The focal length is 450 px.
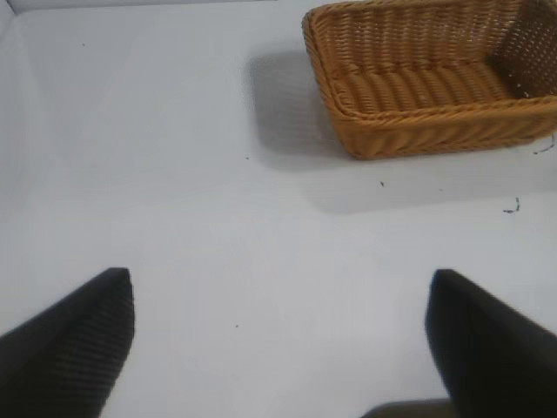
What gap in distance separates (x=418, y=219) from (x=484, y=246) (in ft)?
0.189

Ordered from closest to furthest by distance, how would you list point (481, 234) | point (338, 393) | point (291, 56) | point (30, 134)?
point (338, 393) → point (481, 234) → point (30, 134) → point (291, 56)

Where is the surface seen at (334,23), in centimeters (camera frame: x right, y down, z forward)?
(5.2, -18.0, 46.8)

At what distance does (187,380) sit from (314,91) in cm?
32.3

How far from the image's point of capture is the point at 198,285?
35.8cm

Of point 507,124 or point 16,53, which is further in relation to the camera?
point 16,53

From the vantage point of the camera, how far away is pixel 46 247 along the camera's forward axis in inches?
15.04

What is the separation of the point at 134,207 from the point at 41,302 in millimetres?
105

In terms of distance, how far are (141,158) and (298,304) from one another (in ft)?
0.705

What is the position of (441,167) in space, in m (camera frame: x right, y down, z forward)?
(0.151, -0.028, 0.431)

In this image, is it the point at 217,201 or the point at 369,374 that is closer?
the point at 369,374

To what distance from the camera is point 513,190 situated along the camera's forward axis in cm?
41.7

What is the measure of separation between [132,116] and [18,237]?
0.537 feet

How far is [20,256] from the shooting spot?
377mm

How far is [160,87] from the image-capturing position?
504mm

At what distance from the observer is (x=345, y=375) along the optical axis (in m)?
0.317

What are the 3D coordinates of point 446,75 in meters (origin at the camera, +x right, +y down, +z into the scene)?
(0.180, -0.135, 0.500)

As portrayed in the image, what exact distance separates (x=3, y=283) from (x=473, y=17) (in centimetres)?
51.8

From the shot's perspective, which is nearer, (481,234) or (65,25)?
(481,234)

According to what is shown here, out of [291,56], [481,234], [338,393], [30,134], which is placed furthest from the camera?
[291,56]

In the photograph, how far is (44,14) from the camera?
0.593 meters

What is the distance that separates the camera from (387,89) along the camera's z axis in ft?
1.592

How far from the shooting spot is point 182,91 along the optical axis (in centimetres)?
49.9
